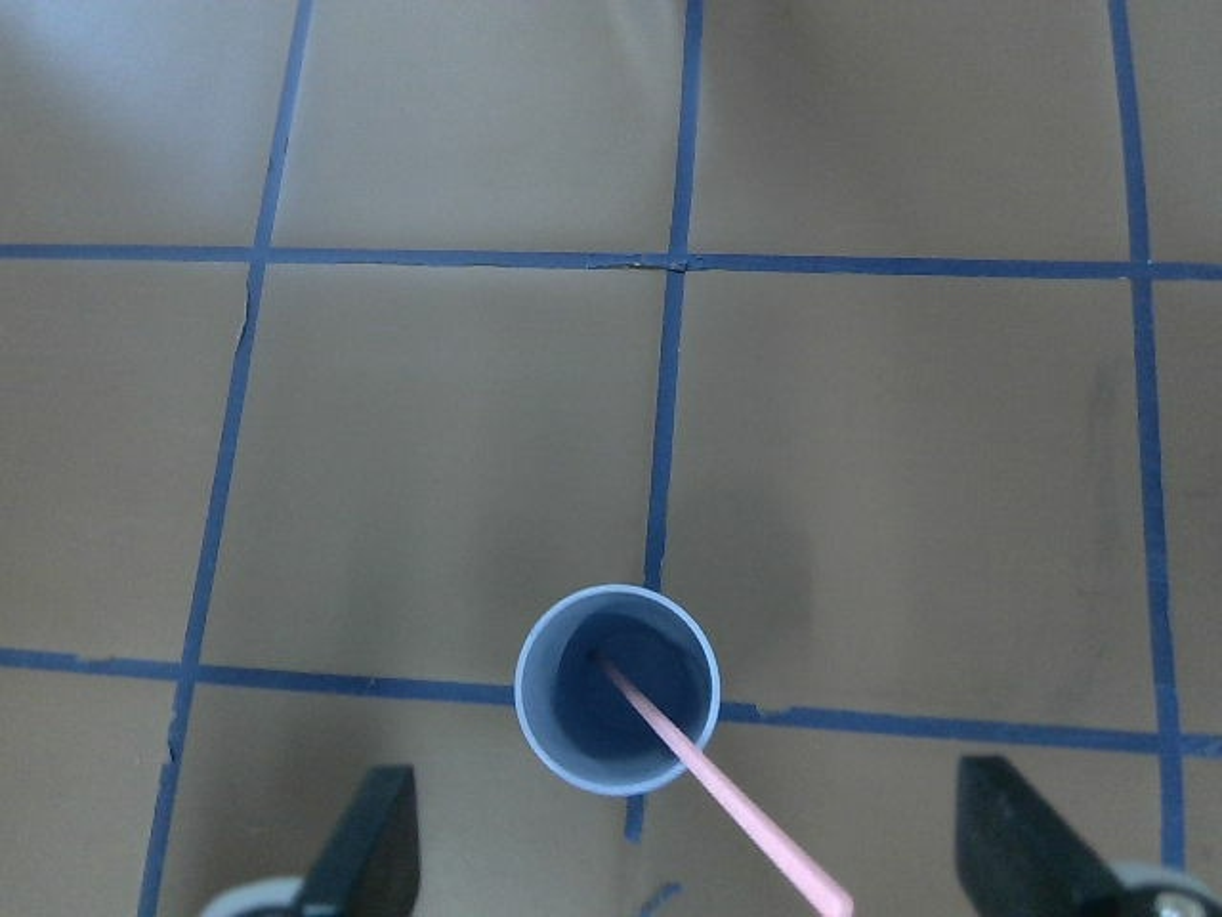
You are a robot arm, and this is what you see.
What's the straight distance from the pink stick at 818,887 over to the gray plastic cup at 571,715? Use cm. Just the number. 22.2
